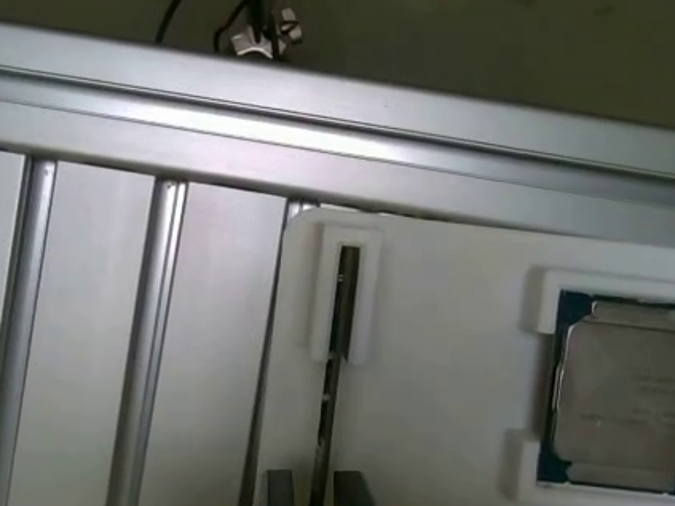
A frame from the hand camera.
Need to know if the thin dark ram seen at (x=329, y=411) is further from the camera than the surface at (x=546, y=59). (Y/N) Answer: N
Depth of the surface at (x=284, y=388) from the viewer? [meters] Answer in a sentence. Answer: The distance from the camera to the surface at (x=284, y=388) is 0.183 m.
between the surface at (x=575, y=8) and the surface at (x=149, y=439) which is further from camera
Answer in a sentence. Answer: Out of the surface at (x=575, y=8) and the surface at (x=149, y=439), the one further from the camera is the surface at (x=575, y=8).
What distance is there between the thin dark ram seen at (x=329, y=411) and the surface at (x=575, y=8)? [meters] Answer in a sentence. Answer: Between the thin dark ram seen at (x=329, y=411) and the surface at (x=575, y=8), the distance is 1.093 m.
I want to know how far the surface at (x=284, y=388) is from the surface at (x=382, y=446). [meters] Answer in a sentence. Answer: The straight-line distance between the surface at (x=284, y=388) and the surface at (x=382, y=446) is 0.032 m.
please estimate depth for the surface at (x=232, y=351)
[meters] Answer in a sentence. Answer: The distance from the camera to the surface at (x=232, y=351) is 0.186 m.
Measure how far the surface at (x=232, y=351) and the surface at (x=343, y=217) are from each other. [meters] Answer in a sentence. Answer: In the real scene, the surface at (x=232, y=351) and the surface at (x=343, y=217) are separated by 0.052 m, point to point.
